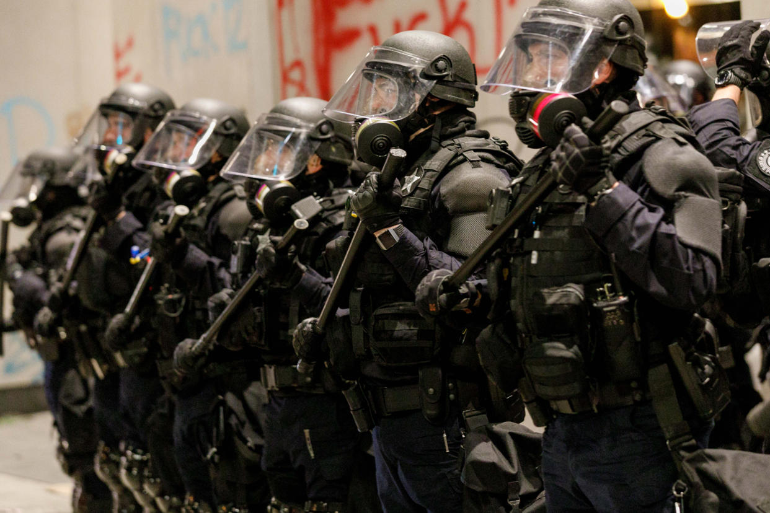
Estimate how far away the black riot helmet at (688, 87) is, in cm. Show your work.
Edge pixels: (674, 60), (705, 102)
Actual size ≈ 30.3 cm
Size in pixels = sqrt((705 - 674)^2 + (102 - 60)^2) = 52 px
Focal length ≈ 1940 px
Depth = focal length * actual size / size in pixels = 1940 * 30.3 / 52 = 1130.4 cm
